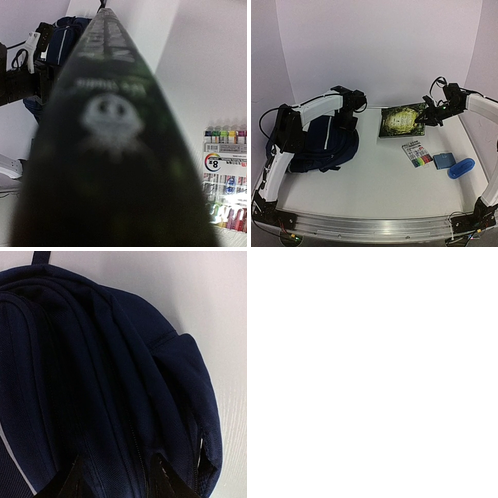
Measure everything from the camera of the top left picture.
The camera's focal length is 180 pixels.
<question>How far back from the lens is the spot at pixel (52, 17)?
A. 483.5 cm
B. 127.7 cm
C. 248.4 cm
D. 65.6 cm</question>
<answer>D</answer>
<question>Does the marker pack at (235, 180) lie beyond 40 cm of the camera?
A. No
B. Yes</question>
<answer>A</answer>
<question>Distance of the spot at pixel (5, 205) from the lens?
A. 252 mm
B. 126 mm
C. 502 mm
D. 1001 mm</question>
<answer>D</answer>
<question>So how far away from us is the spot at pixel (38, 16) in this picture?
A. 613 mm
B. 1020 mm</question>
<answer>A</answer>
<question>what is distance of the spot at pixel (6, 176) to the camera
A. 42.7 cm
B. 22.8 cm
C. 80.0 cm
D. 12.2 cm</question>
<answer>C</answer>
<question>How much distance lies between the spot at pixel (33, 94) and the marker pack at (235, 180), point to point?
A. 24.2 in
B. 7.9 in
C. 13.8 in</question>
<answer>C</answer>
